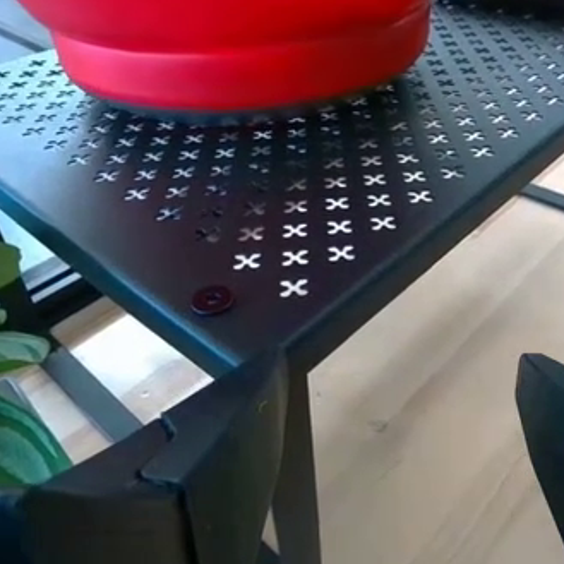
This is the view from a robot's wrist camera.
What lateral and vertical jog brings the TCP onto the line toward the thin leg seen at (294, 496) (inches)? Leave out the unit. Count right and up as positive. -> [-1.0, -2.0]
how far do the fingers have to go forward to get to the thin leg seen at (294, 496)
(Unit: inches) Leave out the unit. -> 1.1
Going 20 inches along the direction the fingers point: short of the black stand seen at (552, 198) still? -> no
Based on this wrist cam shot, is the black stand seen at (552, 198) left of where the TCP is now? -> no
